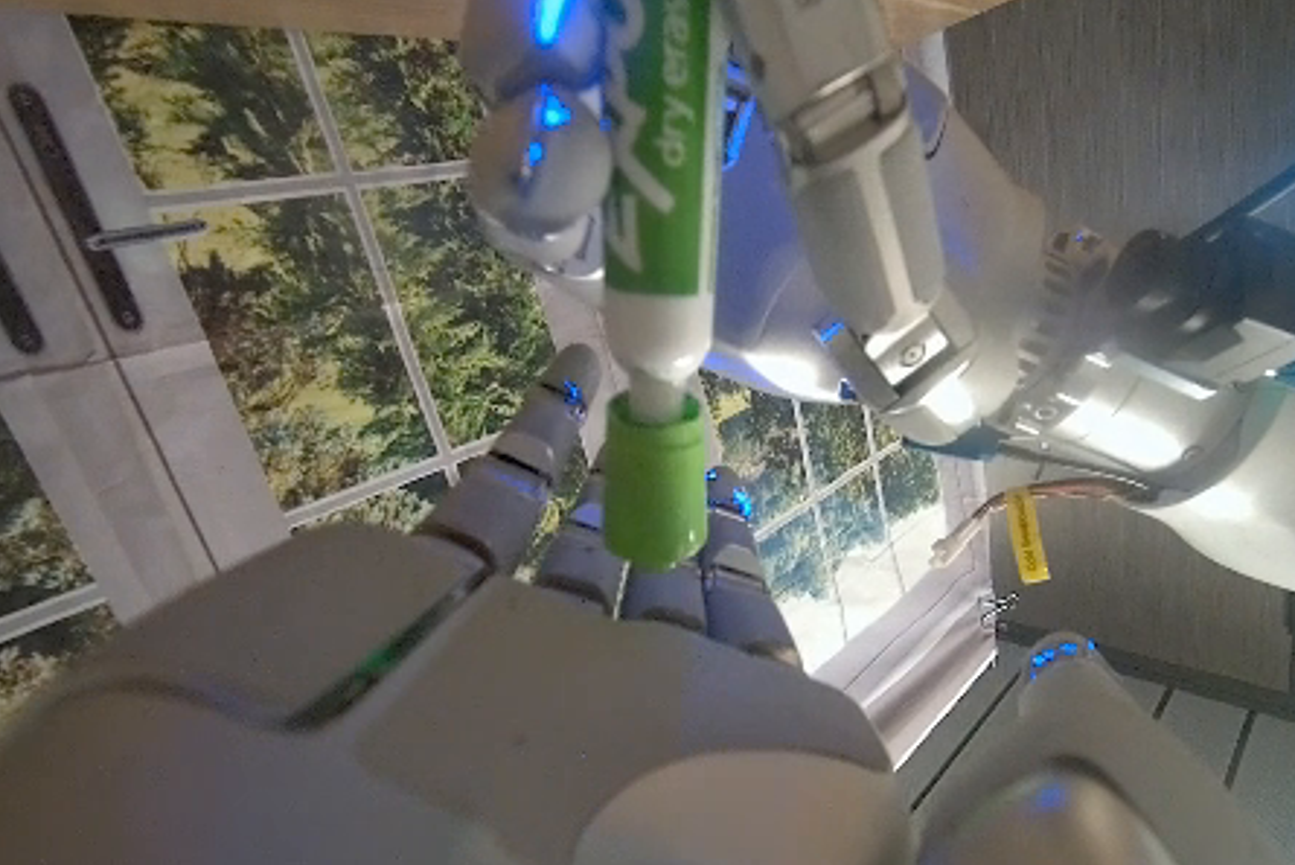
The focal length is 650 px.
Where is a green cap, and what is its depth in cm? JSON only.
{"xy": [650, 479], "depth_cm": 9.7}
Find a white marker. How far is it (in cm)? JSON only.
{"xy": [656, 129], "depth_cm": 7.9}
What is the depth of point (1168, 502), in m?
0.200
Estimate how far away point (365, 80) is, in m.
0.468
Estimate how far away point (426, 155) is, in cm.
49.8
